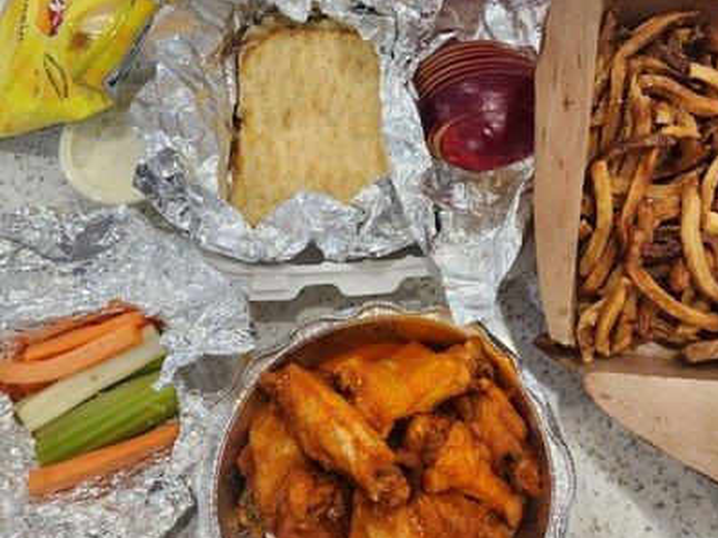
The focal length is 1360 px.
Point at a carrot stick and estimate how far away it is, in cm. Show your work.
Location: (100, 461)
Edge pixels: (29, 488), (178, 432)
Size in pixels = sqrt((178 - 29)^2 + (488 - 432)^2) = 159 px
True size ≈ 9.9 cm
Depth = focal length * true size / size in pixels = 1360 * 9.9 / 159 = 84.7 cm
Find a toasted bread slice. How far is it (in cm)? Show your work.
Location: (305, 116)
Edge pixels: (256, 223), (327, 22)
Size in pixels = sqrt((327 - 256)^2 + (223 - 22)^2) = 213 px
True size ≈ 14.0 cm
Depth = focal length * true size / size in pixels = 1360 * 14.0 / 213 = 89.4 cm
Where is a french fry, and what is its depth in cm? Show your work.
Location: (620, 66)
Edge pixels: (602, 147), (668, 13)
Size in pixels = sqrt((668 - 602)^2 + (147 - 13)^2) = 149 px
True size ≈ 9.6 cm
Depth = focal length * true size / size in pixels = 1360 * 9.6 / 149 = 87.6 cm
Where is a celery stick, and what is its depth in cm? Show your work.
Location: (87, 383)
Edge pixels: (20, 421), (160, 343)
Size in pixels = sqrt((160 - 20)^2 + (421 - 343)^2) = 160 px
True size ≈ 10.1 cm
Depth = focal length * true size / size in pixels = 1360 * 10.1 / 160 = 85.8 cm
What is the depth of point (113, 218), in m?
0.86
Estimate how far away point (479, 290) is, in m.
0.82
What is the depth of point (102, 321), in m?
0.86
